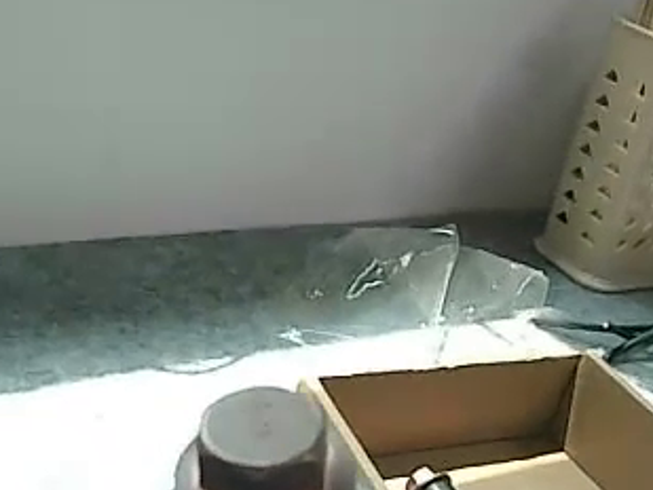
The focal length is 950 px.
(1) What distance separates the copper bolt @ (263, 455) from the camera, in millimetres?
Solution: 109mm.
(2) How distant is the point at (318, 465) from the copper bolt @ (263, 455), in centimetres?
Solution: 0.7cm.
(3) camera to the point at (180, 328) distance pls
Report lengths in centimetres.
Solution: 48.7cm.
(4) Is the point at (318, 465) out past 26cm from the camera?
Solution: No.
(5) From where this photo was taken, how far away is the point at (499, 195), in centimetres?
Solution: 69.3cm.
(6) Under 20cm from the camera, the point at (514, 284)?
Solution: No.
